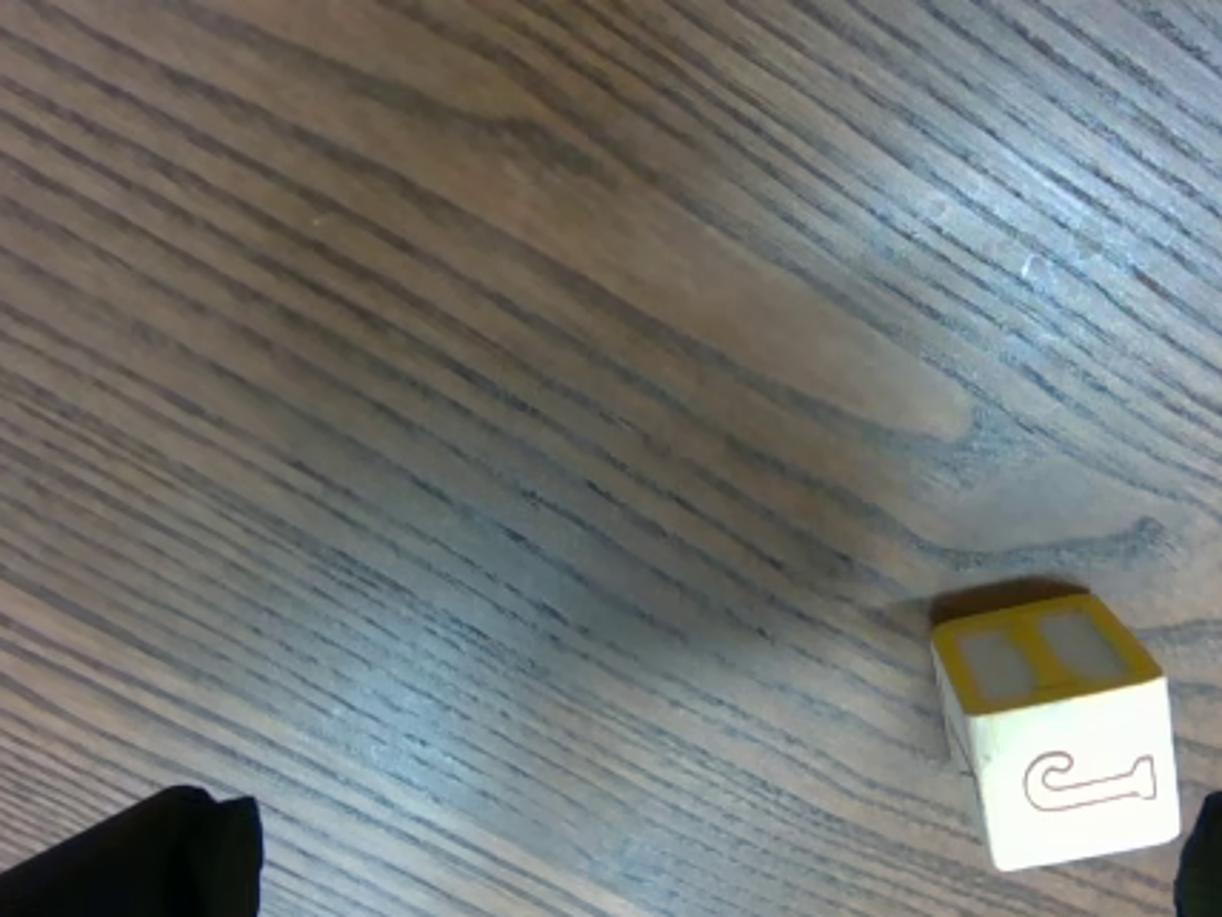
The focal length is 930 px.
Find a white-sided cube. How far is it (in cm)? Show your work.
Location: (1052, 675)
Endpoints: (1037, 603), (1087, 855)
Apparent span = sqrt((1087 - 1037)^2 + (855 - 603)^2) = 257 px
True span: about 4.1 cm
Distance = focal length * true span / apparent span = 930 * 4.1 / 257 = 14.8 cm
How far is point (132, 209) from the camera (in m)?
0.147
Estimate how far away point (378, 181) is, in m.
0.144
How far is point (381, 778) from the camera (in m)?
0.184
